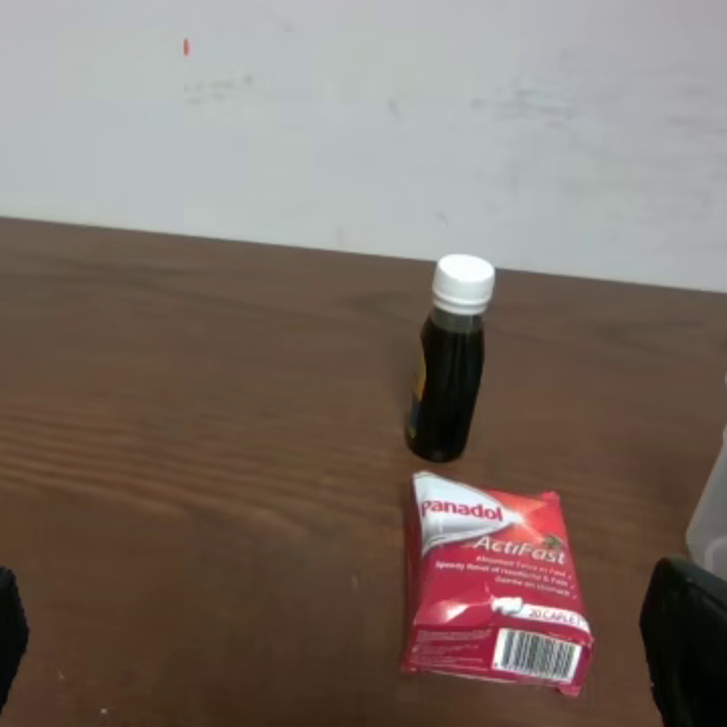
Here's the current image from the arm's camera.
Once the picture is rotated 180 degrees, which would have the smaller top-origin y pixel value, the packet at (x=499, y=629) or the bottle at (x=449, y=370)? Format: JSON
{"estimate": "the packet"}

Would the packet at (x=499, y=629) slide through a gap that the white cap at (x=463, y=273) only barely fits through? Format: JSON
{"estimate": "no"}

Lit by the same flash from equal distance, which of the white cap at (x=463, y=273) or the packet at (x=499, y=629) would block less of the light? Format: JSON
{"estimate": "the white cap"}

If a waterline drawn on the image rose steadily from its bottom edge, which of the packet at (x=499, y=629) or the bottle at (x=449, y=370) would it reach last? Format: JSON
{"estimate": "the bottle"}

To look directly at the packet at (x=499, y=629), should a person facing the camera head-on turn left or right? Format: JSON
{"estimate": "left"}

